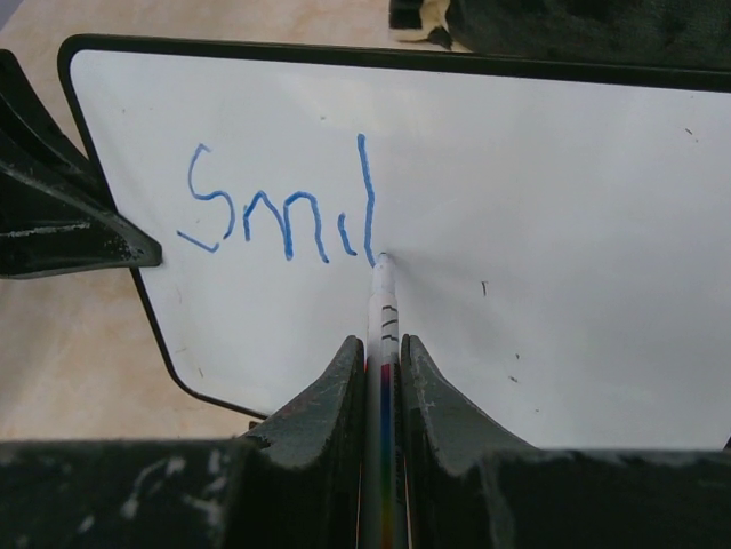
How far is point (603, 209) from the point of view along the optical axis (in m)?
0.159

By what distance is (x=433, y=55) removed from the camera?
0.156 meters

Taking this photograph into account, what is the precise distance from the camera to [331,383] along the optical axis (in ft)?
0.330

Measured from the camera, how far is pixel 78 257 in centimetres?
26.1

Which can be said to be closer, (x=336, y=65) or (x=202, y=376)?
(x=336, y=65)

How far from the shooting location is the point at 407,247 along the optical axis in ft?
0.650

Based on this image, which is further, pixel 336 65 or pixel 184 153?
pixel 184 153

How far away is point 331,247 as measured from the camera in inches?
8.38

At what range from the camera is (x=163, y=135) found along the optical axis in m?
0.216

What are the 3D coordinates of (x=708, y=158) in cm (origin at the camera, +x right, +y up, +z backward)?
(10.2, 3.4, -13.9)

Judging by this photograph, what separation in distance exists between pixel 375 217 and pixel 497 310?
62 millimetres

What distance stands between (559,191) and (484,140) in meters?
0.030

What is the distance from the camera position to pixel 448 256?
7.57 inches

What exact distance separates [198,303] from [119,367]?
0.153 metres

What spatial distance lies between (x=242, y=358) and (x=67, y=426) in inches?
7.29

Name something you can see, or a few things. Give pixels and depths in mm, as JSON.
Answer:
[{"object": "marker", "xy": [383, 300], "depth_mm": 167}, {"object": "board", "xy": [601, 252], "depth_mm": 167}]

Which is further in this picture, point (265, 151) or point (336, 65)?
point (265, 151)

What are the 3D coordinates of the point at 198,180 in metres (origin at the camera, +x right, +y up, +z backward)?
(-0.073, 0.041, -0.222)
